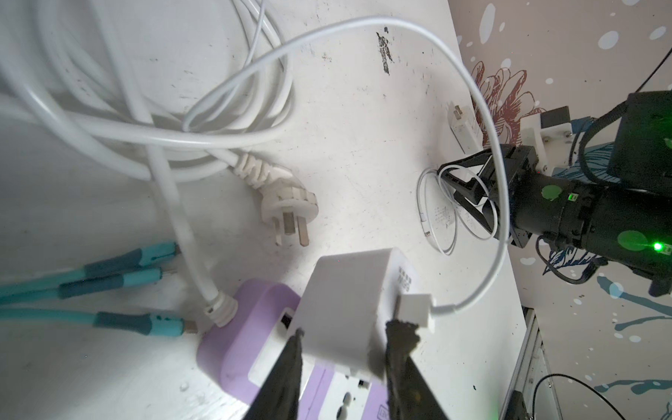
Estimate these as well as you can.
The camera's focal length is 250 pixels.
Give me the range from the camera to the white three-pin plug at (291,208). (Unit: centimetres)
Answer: 15.0
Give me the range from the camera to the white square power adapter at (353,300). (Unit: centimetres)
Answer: 11.0
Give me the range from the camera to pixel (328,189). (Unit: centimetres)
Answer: 20.6
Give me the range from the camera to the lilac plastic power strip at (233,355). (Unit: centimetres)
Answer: 11.4
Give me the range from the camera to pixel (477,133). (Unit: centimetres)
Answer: 45.6
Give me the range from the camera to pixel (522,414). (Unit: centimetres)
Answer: 38.9
